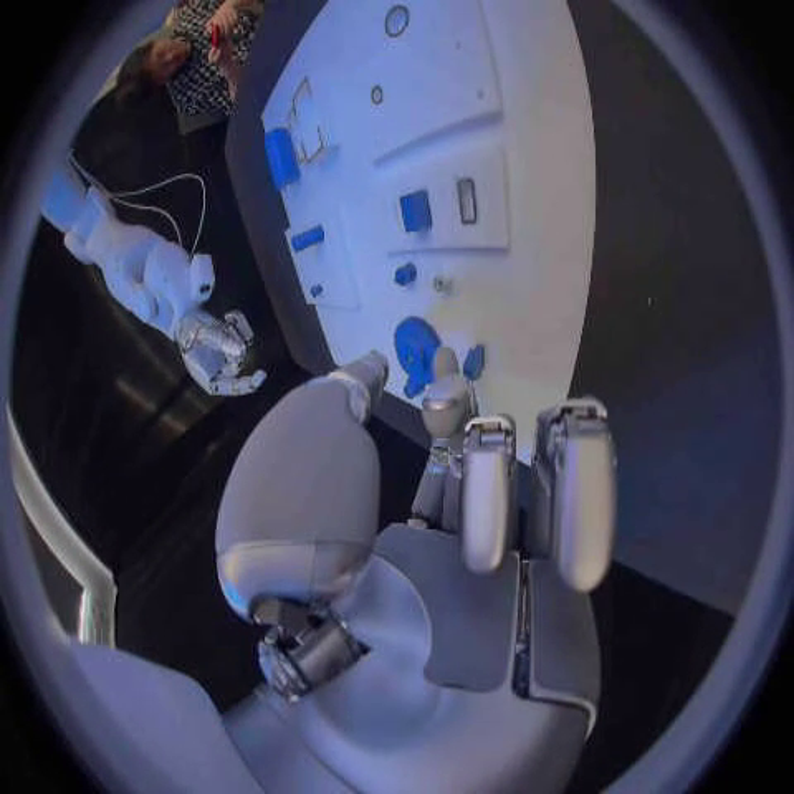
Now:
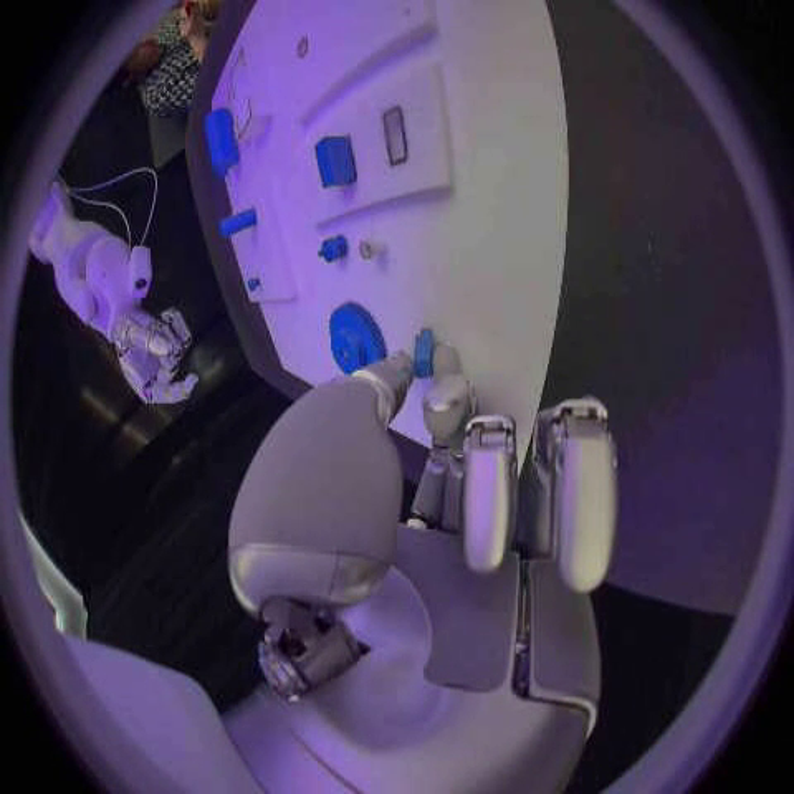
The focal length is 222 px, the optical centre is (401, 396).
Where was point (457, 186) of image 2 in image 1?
[512, 246]
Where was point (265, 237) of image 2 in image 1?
[331, 252]
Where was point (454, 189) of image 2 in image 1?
[510, 249]
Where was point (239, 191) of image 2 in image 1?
[297, 205]
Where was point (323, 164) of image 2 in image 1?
[406, 213]
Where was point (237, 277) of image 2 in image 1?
[292, 280]
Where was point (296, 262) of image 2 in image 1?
[363, 278]
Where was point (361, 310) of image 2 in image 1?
[426, 325]
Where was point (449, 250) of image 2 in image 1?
[503, 292]
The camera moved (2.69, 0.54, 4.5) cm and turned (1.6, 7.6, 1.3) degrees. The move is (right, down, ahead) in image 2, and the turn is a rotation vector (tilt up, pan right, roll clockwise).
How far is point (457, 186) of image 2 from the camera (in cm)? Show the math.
Match in image 1: (512, 246)
Lens distortion: too large to triangulate
Depth by eye ≈ 8.7 cm
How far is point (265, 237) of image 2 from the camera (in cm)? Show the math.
Match in image 1: (331, 252)
Lens distortion: too large to triangulate
Depth by eye ≈ 19.2 cm
